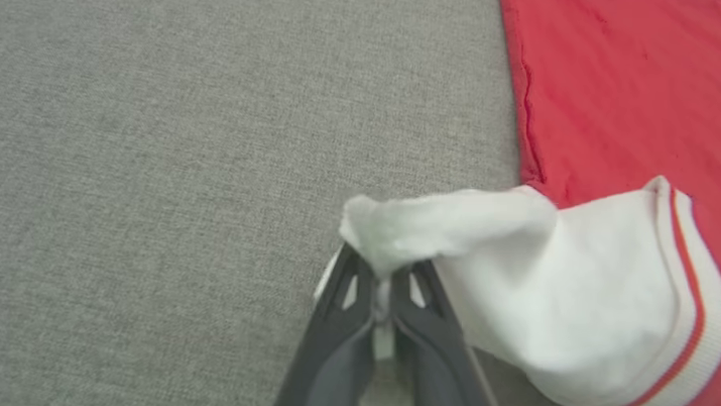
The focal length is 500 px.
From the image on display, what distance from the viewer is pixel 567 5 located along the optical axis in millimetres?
295

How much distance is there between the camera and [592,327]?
11.9 centimetres

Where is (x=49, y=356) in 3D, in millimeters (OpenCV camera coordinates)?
(-85, 42, 133)

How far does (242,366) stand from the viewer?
5.55 inches

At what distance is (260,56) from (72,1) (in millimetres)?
90

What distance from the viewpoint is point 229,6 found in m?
0.235

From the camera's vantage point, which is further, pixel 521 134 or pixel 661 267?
pixel 521 134

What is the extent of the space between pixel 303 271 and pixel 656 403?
105mm

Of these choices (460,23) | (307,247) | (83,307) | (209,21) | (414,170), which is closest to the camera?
(83,307)

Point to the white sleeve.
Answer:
(446, 229)

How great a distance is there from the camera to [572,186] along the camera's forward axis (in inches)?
7.76

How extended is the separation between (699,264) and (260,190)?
134mm

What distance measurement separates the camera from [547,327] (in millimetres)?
118

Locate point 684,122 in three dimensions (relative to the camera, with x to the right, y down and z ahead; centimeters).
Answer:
(16.3, -4.0, 24.4)

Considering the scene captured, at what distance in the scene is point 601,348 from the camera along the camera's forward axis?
118 mm

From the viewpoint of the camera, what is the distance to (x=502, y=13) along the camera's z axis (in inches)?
11.02

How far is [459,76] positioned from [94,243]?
168 millimetres

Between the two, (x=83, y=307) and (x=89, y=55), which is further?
(x=89, y=55)
